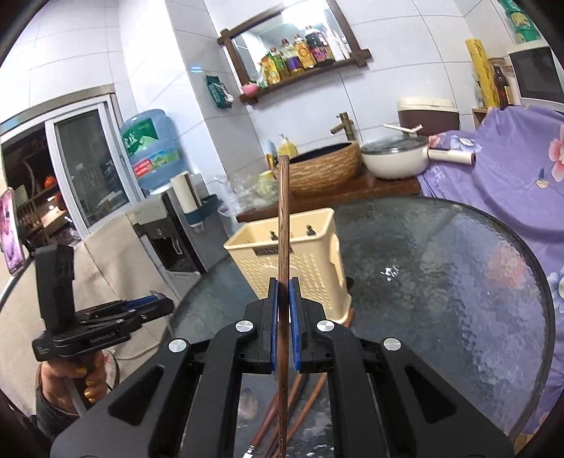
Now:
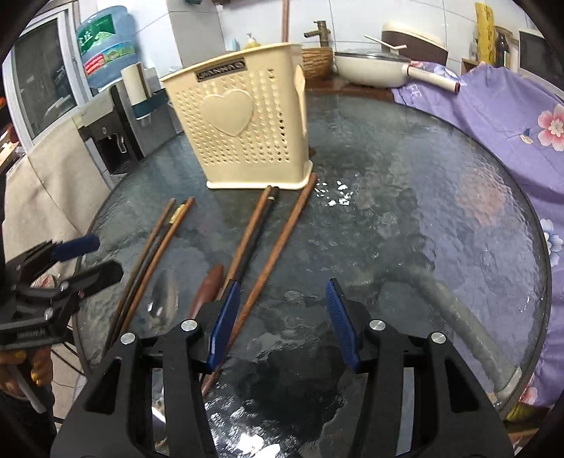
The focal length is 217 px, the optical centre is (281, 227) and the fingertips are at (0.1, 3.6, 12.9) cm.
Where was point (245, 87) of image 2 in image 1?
[293, 264]
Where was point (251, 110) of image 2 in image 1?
[299, 278]
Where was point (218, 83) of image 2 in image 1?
[272, 259]
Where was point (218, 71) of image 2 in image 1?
[271, 251]
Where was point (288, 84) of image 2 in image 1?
[325, 261]
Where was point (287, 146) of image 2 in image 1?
[328, 299]
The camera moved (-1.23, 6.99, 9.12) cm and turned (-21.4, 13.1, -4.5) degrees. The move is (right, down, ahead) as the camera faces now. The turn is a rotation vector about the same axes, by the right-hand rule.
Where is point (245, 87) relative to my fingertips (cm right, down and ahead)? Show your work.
Same point in image 1: (293, 264)
Lens distortion: too large to triangulate
Depth: about 16.1 cm
Right of the camera: about -3.2 cm
Down from the camera: about -12.3 cm
From the fingertips = (right, down, depth) - fingertips = (-3.2, -12.3, 16.1) - (0.1, 3.6, 12.9) = (-3.3, -15.9, 3.2) cm
Between the fingers? no
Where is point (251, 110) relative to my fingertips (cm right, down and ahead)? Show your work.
Same point in image 1: (299, 278)
Lens distortion: too large to triangulate
Depth: about 17.9 cm
Right of the camera: about -2.8 cm
Down from the camera: about -10.8 cm
From the fingertips = (right, down, depth) - fingertips = (-2.8, -10.8, 17.9) - (0.1, 3.6, 12.9) = (-2.9, -14.4, 5.0) cm
Between the fingers? no
